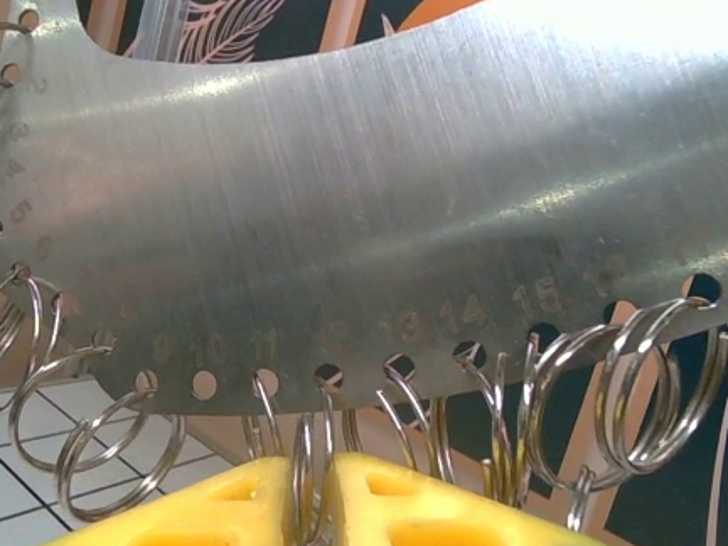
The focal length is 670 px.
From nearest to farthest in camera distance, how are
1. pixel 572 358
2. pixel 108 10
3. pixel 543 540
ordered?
pixel 543 540, pixel 572 358, pixel 108 10

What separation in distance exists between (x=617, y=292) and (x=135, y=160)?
72 mm

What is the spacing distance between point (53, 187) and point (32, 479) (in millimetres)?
547

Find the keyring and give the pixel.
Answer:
(494, 430)

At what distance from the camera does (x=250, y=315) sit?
0.099 meters

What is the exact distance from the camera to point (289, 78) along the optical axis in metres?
0.095

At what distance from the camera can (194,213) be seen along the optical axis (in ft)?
0.324

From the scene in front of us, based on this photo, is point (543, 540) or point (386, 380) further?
point (386, 380)

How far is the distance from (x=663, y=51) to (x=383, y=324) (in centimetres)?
5.0

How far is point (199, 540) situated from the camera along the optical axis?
0.071m

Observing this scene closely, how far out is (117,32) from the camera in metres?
0.759

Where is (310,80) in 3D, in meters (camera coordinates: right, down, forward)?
(-0.008, -0.028, 0.094)

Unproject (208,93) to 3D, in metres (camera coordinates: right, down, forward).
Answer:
(-0.023, -0.027, 0.097)

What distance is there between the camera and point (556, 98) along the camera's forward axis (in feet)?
0.288

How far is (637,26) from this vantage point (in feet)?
0.281

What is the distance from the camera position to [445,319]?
94 mm

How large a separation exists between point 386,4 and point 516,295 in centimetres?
60.8

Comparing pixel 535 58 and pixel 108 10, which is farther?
pixel 108 10
